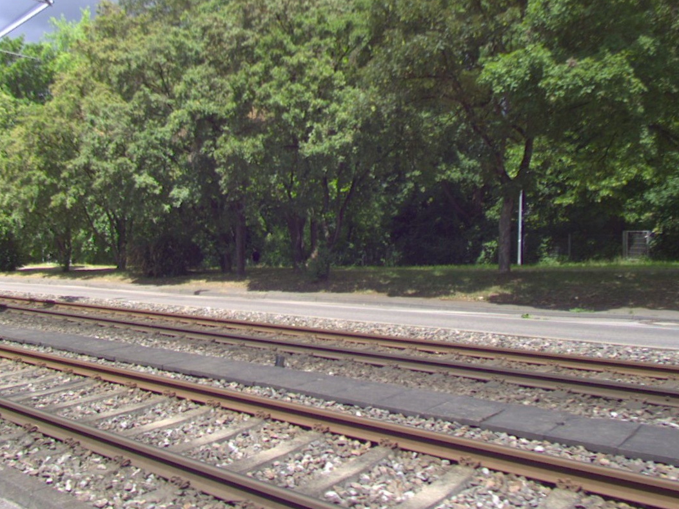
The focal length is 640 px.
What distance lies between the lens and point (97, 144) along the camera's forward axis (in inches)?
892

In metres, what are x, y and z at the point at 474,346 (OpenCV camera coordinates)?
(1.78, 1.18, 8.81)

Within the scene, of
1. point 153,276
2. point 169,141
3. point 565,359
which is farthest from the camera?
point 153,276

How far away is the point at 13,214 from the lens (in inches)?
1310

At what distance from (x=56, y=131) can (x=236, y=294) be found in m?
11.8

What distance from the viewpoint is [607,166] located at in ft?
67.7

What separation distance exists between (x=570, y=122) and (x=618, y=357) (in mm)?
8723

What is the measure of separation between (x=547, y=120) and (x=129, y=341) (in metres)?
11.2

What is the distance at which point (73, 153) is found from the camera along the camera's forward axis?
2682cm

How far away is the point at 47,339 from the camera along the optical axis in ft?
31.6

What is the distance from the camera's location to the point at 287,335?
10815 mm

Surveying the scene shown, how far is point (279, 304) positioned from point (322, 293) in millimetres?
2845

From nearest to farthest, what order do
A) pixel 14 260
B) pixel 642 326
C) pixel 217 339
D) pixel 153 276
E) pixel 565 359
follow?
pixel 565 359
pixel 217 339
pixel 642 326
pixel 153 276
pixel 14 260

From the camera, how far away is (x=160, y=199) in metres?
23.3

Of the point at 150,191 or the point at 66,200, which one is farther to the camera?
the point at 66,200

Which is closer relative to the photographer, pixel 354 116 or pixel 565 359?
pixel 565 359

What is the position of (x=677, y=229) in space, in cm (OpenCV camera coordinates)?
(1315, -99, 2677)

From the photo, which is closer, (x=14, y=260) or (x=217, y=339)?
(x=217, y=339)

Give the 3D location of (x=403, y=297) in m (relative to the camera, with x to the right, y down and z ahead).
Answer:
(1.71, 1.15, 17.94)

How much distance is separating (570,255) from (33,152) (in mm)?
25085

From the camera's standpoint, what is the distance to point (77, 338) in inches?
382

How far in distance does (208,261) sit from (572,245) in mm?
21964

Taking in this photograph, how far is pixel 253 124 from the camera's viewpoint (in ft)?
65.7
